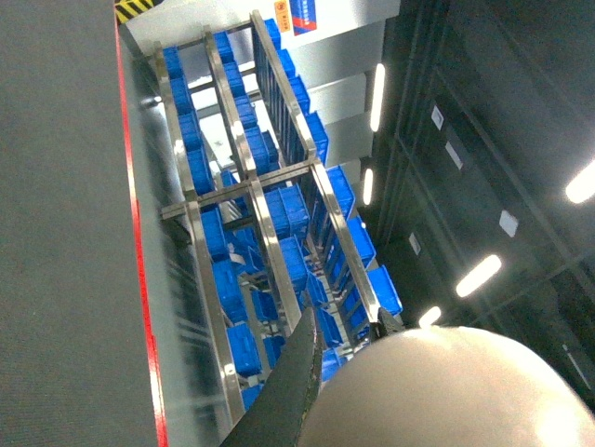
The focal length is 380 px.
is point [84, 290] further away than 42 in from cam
Nope
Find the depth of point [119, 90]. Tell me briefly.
Depth: 31.7 in.
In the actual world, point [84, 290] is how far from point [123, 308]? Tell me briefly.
Just about 3.3 in.
